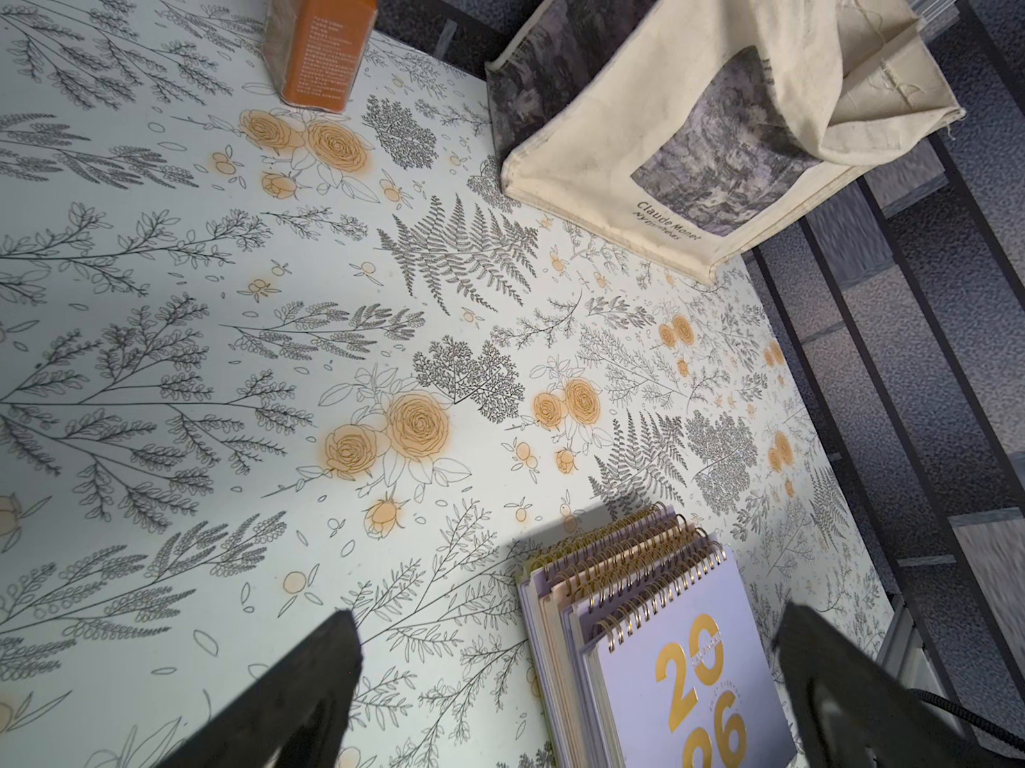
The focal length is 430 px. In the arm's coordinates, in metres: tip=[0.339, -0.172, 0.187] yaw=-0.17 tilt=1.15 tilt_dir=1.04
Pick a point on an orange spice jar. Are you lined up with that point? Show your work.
Orange spice jar: pixel (317, 52)
Going straight down, the gripper lands at: (350, 648)
Offset right in the image ≈ -0.110 m
Offset up in the image ≈ 0.292 m
Image right, in the arm's axes = (cos(yaw), sin(yaw)) = (cos(-0.17), sin(-0.17)) = (0.986, -0.169)
Image up, in the arm's axes = (-sin(yaw), cos(yaw)) = (0.169, 0.986)
Move = offset right × image right + offset up × image up = -0.110 × (0.986, -0.169) + 0.292 × (0.169, 0.986) = (-0.059, 0.307) m
New position = tip + move = (0.339, -0.172) + (-0.059, 0.307) = (0.280, 0.135) m
Distance to move = √((-0.059)² + 0.307²) = 0.313 m
Lined up (within 0.02 m)? 0.313 ≥ 0.02, so no
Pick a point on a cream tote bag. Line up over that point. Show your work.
Cream tote bag: pixel (676, 134)
Going straight down, the gripper lands at: (350, 648)
Offset right in the image ≈ 0.141 m
Offset up in the image ≈ 0.363 m
Image right, in the arm's axes = (cos(yaw), sin(yaw)) = (cos(-0.17), sin(-0.17)) = (0.986, -0.169)
Image up, in the arm's axes = (-sin(yaw), cos(yaw)) = (0.169, 0.986)
Move = offset right × image right + offset up × image up = 0.141 × (0.986, -0.169) + 0.363 × (0.169, 0.986) = (0.200, 0.334) m
New position = tip + move = (0.339, -0.172) + (0.200, 0.334) = (0.539, 0.162) m
Distance to move = √(0.200² + 0.334²) = 0.389 m
Lined up before the move (within 0.02 m)? 0.389 ≥ 0.02, so no
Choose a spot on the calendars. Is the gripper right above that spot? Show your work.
Calendars: pixel (664, 651)
Going straight down, the gripper lands at: (350, 648)
Offset right in the image ≈ 0.153 m
Offset up in the image ≈ 0.000 m
Image right, in the arm's axes = (cos(yaw), sin(yaw)) = (cos(-0.17), sin(-0.17)) = (0.986, -0.169)
Image up, in the arm's axes = (-sin(yaw), cos(yaw)) = (0.169, 0.986)
Move = offset right × image right + offset up × image up = 0.153 × (0.986, -0.169) + 0.000 × (0.169, 0.986) = (0.151, -0.026) m
New position = tip + move = (0.339, -0.172) + (0.151, -0.026) = (0.490, -0.198) m
Distance to move = √(0.151² + (-0.026)²) = 0.153 m
Lined up (within 0.02 m)? 0.153 ≥ 0.02, so no
